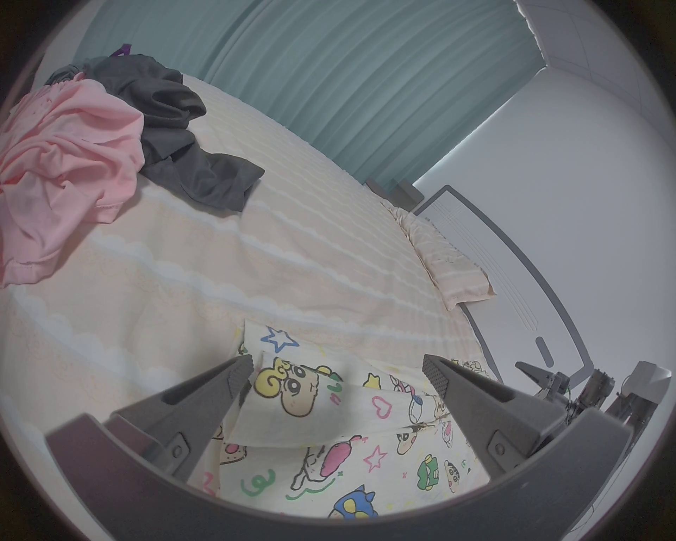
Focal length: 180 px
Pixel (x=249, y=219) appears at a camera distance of 0.207 m.
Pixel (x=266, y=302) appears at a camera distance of 0.156 m.
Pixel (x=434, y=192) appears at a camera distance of 1.286 m.
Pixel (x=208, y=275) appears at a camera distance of 0.133 m.
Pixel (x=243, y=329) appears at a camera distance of 0.128 m.
